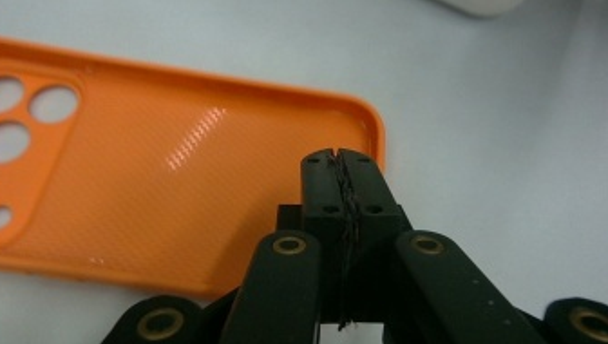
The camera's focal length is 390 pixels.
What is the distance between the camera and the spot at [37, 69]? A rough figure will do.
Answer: 143 mm
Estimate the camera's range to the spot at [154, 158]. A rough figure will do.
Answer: 134 mm
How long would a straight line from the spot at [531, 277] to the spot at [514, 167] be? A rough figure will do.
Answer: 41 mm
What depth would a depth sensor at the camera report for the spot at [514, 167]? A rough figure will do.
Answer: 146 mm
